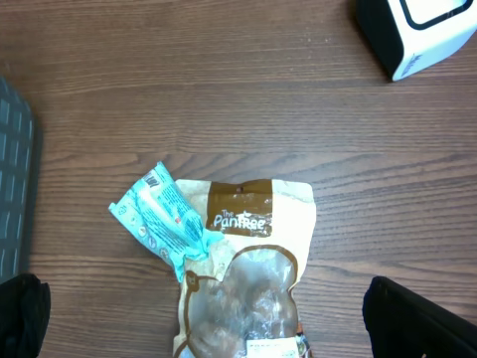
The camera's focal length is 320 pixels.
Question: How far must the end effector move forward until its tips are level with the snack packet at [238, 306] (cm)? Round it.
Answer: 16 cm

Question: How much higher or lower than the tool line is the snack packet at [238, 306], as seen by the wrist camera (cm)? Round it.
Answer: down 18 cm

Question: How much space is there between your fingertips and the teal packet at [153, 212] (cm)? Round it.
Answer: 24 cm

Question: Sideways, where's the snack packet at [238, 306] compared to the fingertips (cm)? Round it.
Answer: right 4 cm

